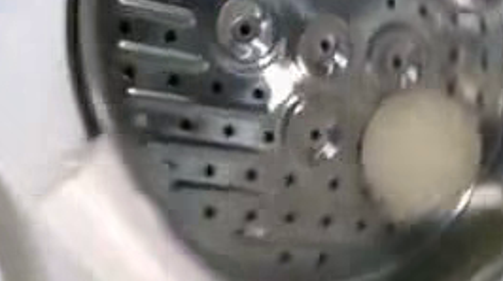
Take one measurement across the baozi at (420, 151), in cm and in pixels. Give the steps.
Real size ≈ 8.0 cm
Opposite edges: (404, 92), (439, 215)
Apparent size = √((439 − 404)² + (215 − 92)²) = 128 px
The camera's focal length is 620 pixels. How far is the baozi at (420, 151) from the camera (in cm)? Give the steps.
Distance = focal length × real size ÷ apparent size = 620 × 8.0 ÷ 128 = 38.8 cm
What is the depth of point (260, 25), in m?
0.359
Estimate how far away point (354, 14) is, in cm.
38.0
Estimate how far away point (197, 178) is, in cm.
35.0
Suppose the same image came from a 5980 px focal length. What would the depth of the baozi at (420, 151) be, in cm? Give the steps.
Distance = focal length × real size ÷ apparent size = 5980 × 8.0 ÷ 128 = 373.8 cm
